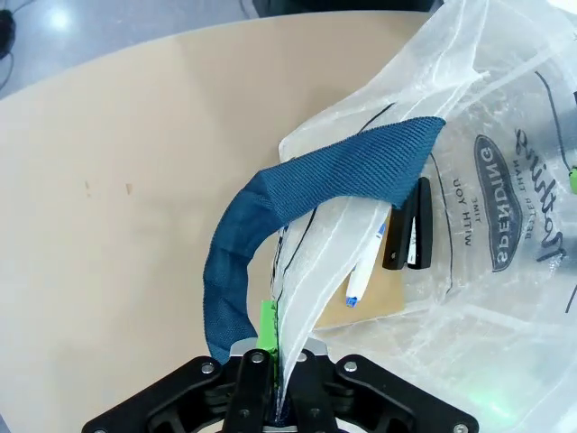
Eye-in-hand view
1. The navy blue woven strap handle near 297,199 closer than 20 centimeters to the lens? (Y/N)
Y
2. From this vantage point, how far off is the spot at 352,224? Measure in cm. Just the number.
11.0
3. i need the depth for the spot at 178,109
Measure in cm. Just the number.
37.0
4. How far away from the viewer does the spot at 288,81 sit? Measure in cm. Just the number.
39.2
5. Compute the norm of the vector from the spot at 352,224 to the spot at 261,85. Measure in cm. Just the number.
34.1
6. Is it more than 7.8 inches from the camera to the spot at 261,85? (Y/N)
Y
